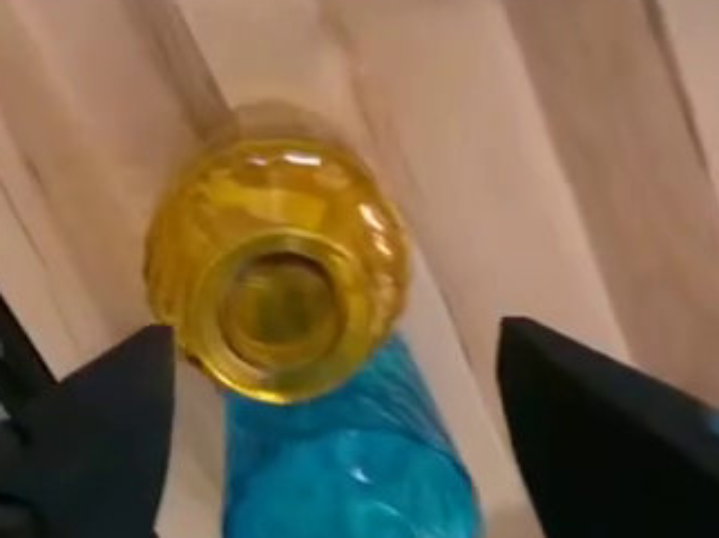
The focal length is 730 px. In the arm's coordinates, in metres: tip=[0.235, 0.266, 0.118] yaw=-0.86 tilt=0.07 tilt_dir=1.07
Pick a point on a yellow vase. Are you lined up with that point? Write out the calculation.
Yellow vase: at (275, 282)
Going straight down, the gripper lands at: (329, 277)
Offset right in the picture ≈ -0.011 m
Offset up in the picture ≈ -0.001 m
Picture right, in the arm's axes = (cos(yaw), sin(yaw)) = (cos(-0.86), sin(-0.86)) = (0.652, -0.758)
Picture up, in the arm's axes = (-sin(yaw), cos(yaw)) = (0.758, 0.652)
Move = offset right * picture right + offset up * picture up = -0.011 * (0.652, -0.758) + (-0.001) * (0.758, 0.652) = (-0.008, 0.008) m
Goal = tip + move = (0.235, 0.266) + (-0.008, 0.008) = (0.227, 0.274) m
Distance to move = sqrt((-0.008)^2 + 0.008^2) = 0.011 m
Lined up (within 0.02 m)? 0.011 < 0.02, so yes
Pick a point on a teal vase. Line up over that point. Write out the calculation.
Teal vase: at (351, 483)
Going straight down, the gripper lands at: (329, 277)
Offset right in the picture ≈ 0.006 m
Offset up in the picture ≈ -0.048 m
Picture right, in the arm's axes = (cos(yaw), sin(yaw)) = (cos(-0.86), sin(-0.86)) = (0.652, -0.758)
Picture up, in the arm's axes = (-sin(yaw), cos(yaw)) = (0.758, 0.652)
Move = offset right * picture right + offset up * picture up = 0.006 * (0.652, -0.758) + (-0.048) * (0.758, 0.652) = (-0.032, -0.036) m
Goal = tip + move = (0.235, 0.266) + (-0.032, -0.036) = (0.203, 0.230) m
Distance to move = sqrt((-0.032)^2 + (-0.036)^2) = 0.048 m
Lined up to begin with (within 0.02 m)? 0.048 >= 0.02, so no
